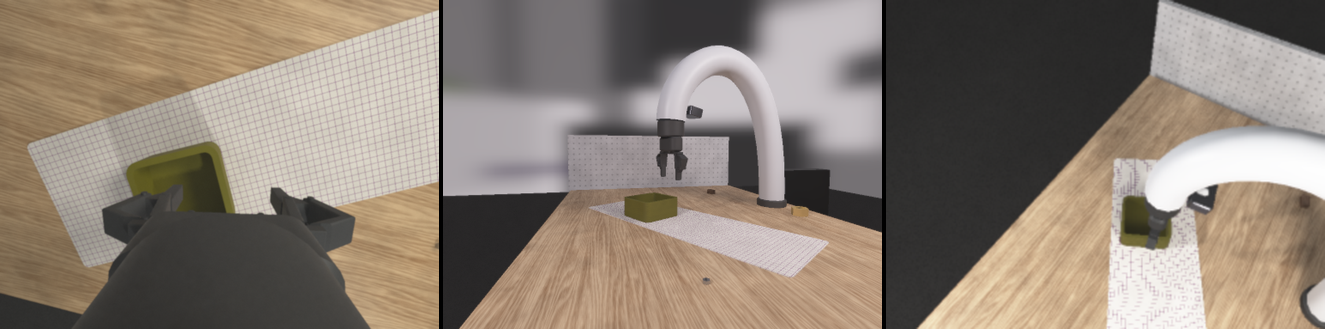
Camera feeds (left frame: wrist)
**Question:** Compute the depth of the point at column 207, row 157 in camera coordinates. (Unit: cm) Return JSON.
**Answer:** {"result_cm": 26}

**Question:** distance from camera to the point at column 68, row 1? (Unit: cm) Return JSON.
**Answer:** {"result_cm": 24}

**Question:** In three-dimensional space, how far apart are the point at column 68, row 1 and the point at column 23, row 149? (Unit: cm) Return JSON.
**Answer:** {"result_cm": 20}

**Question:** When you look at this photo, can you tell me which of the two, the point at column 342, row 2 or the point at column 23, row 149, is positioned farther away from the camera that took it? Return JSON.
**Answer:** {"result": "point at column 23, row 149"}

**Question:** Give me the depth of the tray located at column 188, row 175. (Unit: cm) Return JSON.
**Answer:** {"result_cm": 27}

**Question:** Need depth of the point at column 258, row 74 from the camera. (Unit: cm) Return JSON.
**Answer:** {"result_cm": 24}

